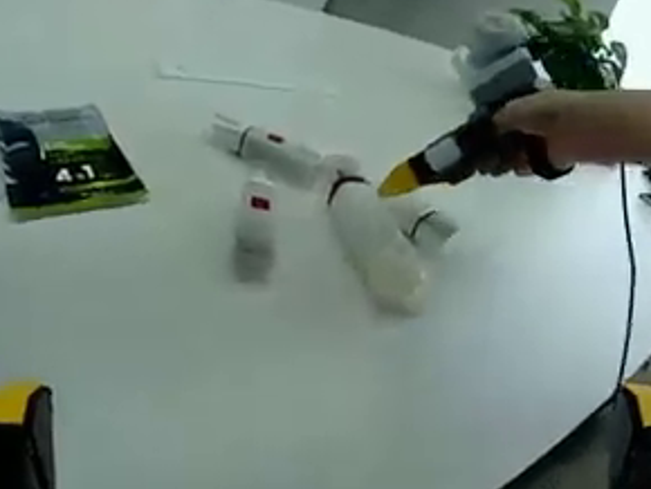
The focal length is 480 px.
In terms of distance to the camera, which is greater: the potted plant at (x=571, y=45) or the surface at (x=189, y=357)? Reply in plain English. Looks like the potted plant at (x=571, y=45).
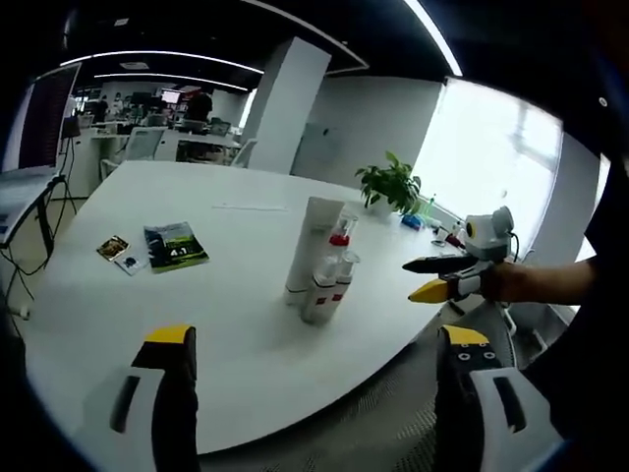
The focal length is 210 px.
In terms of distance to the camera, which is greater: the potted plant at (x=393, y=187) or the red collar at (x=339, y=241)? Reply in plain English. Looks like the potted plant.
